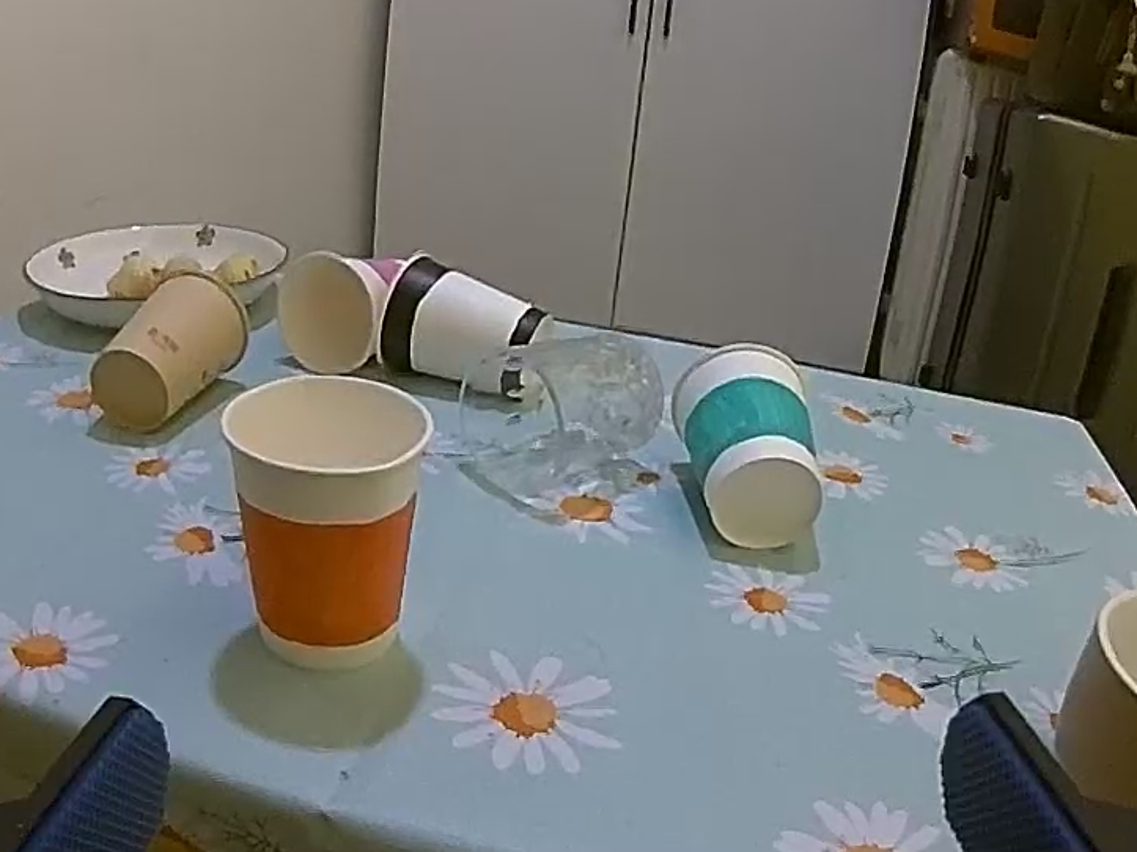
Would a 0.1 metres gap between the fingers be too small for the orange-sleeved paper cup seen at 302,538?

No

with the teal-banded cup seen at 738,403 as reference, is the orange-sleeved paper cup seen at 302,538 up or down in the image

Down

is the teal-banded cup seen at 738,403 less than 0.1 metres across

Yes

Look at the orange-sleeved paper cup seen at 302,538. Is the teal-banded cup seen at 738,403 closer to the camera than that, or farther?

Farther

